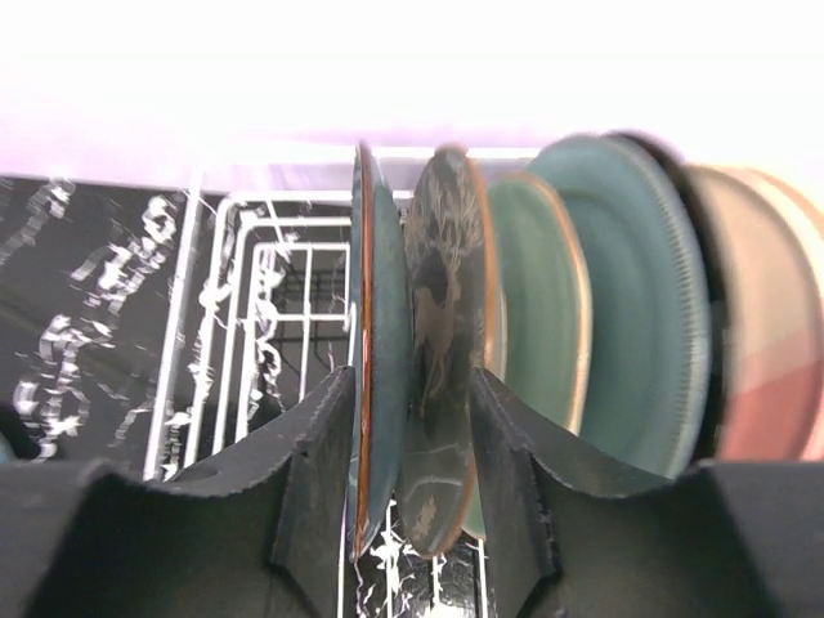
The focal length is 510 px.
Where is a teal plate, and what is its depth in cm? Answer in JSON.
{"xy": [379, 289], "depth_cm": 18.3}
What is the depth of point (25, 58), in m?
0.325
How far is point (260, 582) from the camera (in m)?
0.064
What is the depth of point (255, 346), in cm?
39.3
